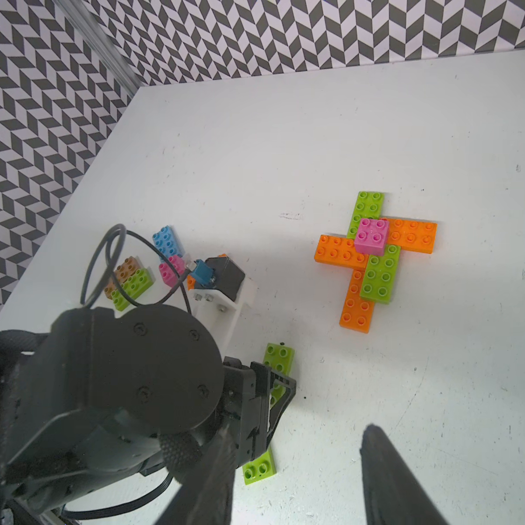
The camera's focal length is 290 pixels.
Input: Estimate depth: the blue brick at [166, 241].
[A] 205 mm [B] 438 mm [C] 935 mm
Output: B
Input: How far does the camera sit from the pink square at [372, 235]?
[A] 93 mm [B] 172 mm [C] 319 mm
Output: C
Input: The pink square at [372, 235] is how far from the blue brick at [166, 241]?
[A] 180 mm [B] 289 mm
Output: B
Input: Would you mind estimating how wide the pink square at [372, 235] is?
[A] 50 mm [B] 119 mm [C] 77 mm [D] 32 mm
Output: D
